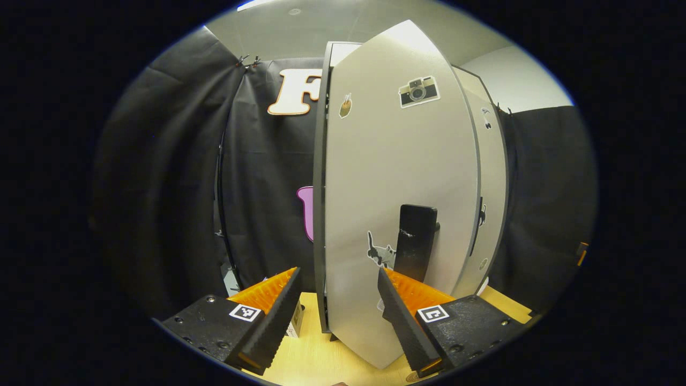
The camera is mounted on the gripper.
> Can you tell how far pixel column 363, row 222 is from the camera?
It's roughly 9.2 inches from the lens.
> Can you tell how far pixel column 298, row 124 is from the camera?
It's roughly 24.1 inches from the lens.
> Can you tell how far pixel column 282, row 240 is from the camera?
It's roughly 26.6 inches from the lens.
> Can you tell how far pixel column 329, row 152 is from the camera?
It's roughly 11.7 inches from the lens.
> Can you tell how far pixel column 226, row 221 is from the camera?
It's roughly 22.8 inches from the lens.
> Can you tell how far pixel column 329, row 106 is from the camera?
It's roughly 11.7 inches from the lens.
